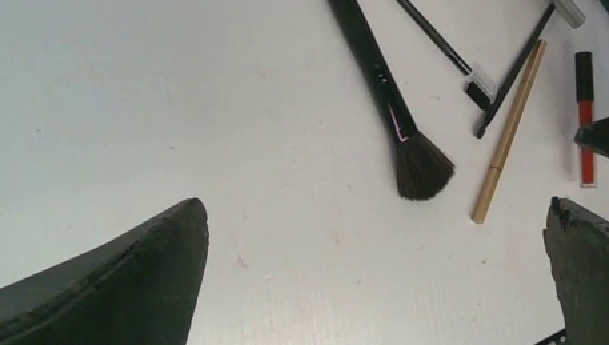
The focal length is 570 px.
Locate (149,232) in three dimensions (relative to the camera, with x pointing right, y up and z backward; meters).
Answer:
(-0.031, -0.012, -0.122)

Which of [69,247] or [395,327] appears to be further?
[395,327]

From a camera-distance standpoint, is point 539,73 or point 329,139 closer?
point 329,139

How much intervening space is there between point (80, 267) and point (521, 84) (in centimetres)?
36.0

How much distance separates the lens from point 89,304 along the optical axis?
0.096 m

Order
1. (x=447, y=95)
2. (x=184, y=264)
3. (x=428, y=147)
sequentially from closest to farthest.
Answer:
(x=184, y=264)
(x=428, y=147)
(x=447, y=95)

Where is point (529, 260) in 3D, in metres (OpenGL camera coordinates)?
(0.161, -0.063, -0.394)

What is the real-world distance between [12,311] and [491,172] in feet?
1.097

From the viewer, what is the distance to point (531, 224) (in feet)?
1.303

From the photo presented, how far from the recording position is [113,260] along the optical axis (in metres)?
0.107

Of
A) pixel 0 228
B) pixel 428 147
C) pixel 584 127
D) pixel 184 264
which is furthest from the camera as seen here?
pixel 584 127

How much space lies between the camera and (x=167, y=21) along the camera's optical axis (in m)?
0.270

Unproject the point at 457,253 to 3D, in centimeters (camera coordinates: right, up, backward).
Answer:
(9.8, -5.2, -35.9)

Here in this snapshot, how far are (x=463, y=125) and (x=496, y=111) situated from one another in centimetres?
3.2

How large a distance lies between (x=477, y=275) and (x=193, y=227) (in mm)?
270

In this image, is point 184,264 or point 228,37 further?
point 228,37

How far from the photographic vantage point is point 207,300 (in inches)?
10.85

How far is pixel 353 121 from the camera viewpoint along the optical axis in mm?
321

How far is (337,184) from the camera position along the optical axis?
0.314 metres

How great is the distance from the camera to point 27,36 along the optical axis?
242 mm

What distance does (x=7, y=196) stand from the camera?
9.34 inches

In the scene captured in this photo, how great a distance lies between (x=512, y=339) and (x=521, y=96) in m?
0.170

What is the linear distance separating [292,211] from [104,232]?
90mm
